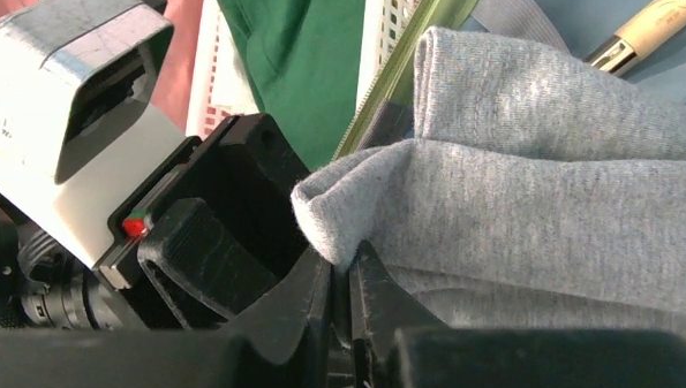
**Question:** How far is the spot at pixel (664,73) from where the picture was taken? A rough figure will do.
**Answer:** That's 23 cm.

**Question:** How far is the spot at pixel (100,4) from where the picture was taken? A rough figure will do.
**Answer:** That's 13 cm.

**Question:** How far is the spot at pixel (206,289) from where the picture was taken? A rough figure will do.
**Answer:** That's 14 cm.

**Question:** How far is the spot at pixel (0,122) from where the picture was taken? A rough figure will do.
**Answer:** That's 12 cm.

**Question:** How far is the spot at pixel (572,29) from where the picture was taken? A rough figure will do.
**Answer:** That's 24 cm.

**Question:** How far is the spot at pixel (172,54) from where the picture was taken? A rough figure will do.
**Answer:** That's 51 cm.

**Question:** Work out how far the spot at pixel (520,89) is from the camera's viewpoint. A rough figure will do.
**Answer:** The depth is 14 cm.

